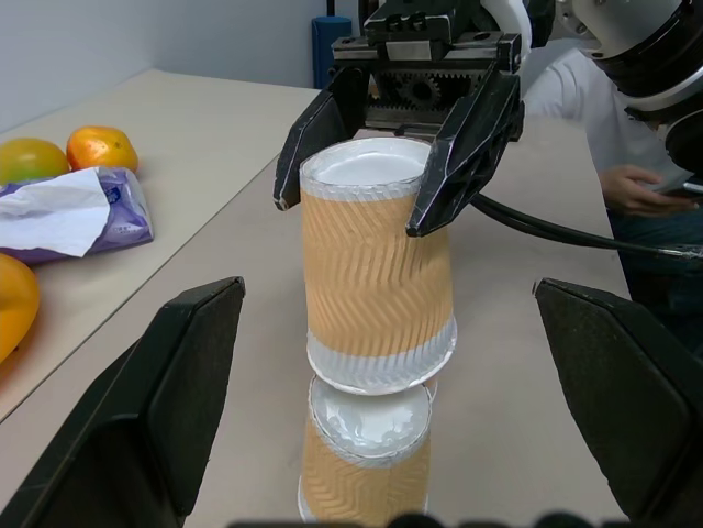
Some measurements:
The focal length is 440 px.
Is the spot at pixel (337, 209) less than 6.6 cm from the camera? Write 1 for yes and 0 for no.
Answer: 0
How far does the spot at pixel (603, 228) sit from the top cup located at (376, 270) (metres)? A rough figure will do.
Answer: 0.38 m
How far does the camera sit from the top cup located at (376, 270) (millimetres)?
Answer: 146 mm
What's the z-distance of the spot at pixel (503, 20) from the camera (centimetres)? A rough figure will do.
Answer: 17 cm
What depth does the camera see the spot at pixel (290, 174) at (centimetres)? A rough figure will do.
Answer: 16 cm
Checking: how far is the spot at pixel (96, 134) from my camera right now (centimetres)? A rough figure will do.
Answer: 45 cm
